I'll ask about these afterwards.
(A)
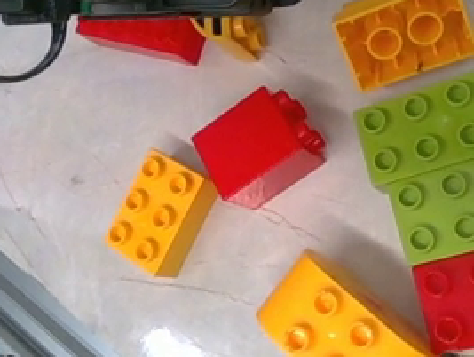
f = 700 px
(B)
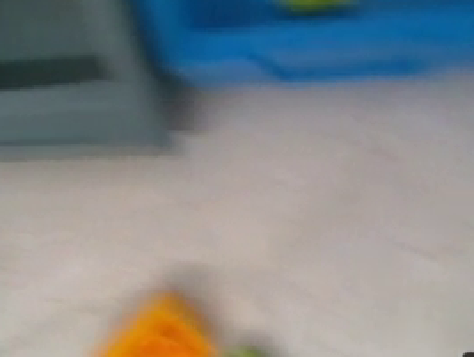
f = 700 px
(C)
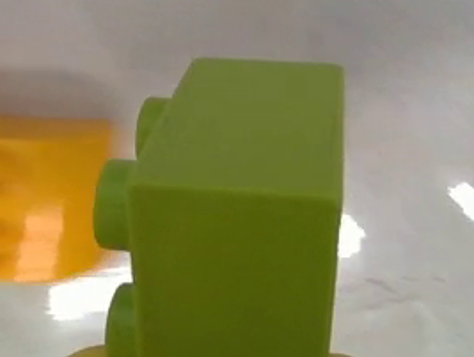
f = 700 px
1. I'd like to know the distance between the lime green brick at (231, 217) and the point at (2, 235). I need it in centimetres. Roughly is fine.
About 10 cm
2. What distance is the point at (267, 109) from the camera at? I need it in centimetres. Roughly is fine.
About 7 cm
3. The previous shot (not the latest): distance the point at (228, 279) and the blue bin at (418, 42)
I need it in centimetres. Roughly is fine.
About 14 cm
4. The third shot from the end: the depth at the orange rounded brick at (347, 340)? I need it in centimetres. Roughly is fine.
About 24 cm
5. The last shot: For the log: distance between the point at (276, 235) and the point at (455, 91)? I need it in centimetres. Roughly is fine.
About 11 cm
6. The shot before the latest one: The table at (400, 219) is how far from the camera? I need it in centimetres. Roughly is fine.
About 31 cm
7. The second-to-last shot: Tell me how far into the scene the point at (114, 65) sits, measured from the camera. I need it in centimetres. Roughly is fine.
About 28 cm
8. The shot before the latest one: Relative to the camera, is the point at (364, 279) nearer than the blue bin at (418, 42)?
Nope
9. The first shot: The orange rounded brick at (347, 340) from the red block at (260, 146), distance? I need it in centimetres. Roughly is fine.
About 8 cm
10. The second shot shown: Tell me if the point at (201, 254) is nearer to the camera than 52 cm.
Yep
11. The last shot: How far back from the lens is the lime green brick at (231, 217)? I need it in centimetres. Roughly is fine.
About 6 cm
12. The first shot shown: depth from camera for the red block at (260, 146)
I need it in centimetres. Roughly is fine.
About 27 cm
